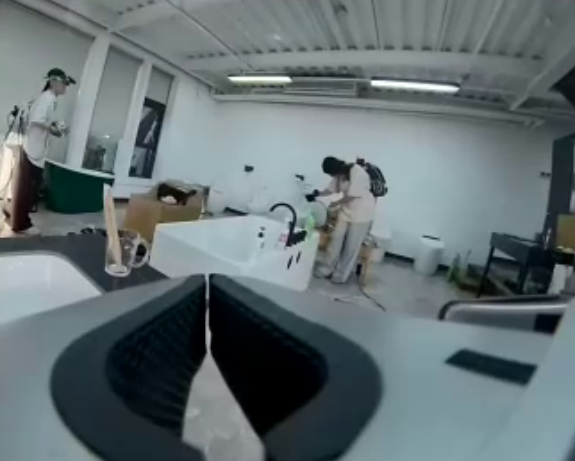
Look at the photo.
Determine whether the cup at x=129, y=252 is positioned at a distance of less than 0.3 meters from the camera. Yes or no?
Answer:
No
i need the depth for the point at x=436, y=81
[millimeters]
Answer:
I'd estimate 3192 millimeters.
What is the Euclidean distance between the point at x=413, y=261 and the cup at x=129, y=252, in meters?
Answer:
My estimate is 4.983 meters.
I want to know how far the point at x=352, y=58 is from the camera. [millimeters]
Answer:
Around 3218 millimeters.
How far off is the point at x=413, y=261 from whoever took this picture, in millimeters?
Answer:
Approximately 4845 millimeters.
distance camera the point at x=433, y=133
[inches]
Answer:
Maybe 172.4 inches.
